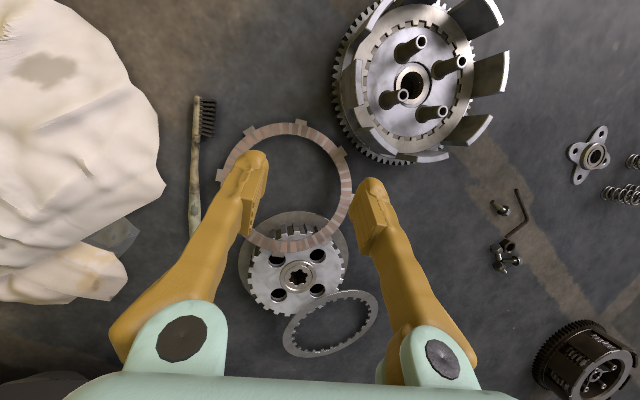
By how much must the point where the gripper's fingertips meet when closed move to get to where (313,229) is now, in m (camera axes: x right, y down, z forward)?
(-0.001, 0.036, 0.086)

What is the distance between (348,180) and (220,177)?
109mm

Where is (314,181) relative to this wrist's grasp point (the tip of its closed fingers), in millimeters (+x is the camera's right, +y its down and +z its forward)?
(0, -10, 82)

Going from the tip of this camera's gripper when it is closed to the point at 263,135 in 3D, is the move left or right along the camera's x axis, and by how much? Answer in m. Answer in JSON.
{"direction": "left", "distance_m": 0.043}

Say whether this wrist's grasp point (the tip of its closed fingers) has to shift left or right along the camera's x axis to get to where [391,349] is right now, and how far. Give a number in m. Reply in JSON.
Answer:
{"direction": "right", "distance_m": 0.027}

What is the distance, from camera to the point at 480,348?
13.11 inches

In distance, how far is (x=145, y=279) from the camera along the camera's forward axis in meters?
0.211

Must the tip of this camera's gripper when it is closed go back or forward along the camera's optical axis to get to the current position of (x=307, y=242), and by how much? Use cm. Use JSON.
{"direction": "forward", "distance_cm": 6.4}

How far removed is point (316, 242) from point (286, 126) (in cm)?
10.4

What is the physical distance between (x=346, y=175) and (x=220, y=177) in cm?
10.7

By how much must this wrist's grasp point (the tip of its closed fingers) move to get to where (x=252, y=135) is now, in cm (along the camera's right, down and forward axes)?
(-5.1, -4.7, 5.5)

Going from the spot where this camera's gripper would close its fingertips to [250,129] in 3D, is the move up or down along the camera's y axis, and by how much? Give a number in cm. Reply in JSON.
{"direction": "up", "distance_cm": 5.1}

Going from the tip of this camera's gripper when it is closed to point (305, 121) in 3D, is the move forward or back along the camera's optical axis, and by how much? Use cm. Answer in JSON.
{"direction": "forward", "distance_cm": 6.3}

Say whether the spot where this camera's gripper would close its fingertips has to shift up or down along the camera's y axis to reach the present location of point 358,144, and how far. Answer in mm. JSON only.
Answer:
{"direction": "up", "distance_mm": 43}

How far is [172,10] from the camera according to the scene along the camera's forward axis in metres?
0.163

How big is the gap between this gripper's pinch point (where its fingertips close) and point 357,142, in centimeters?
9.2

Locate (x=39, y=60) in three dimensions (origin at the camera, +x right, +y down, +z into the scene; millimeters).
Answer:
(-176, -88, 144)

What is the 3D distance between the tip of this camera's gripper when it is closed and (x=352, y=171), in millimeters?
96

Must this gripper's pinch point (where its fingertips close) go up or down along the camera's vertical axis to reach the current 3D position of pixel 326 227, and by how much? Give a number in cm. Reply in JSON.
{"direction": "down", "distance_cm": 3.2}

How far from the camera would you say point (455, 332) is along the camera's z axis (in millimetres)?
71
